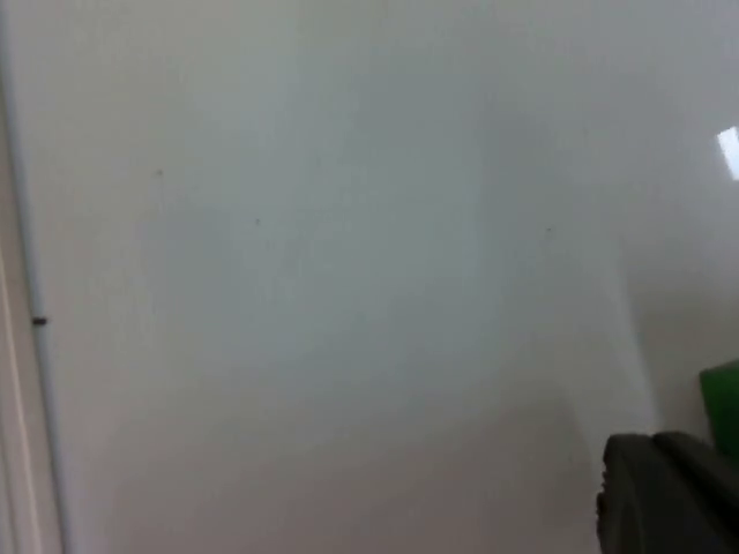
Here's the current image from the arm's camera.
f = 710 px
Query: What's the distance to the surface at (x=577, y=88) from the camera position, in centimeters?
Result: ~16.3 centimeters
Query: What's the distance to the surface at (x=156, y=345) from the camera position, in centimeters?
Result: ~12.2 centimeters
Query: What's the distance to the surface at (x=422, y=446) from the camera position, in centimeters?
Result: ~13.4 centimeters
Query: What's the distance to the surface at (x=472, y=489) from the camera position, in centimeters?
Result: ~13.7 centimeters
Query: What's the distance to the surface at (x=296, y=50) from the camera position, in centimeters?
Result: ~14.1 centimeters
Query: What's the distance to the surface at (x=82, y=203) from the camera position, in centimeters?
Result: ~12.2 centimeters
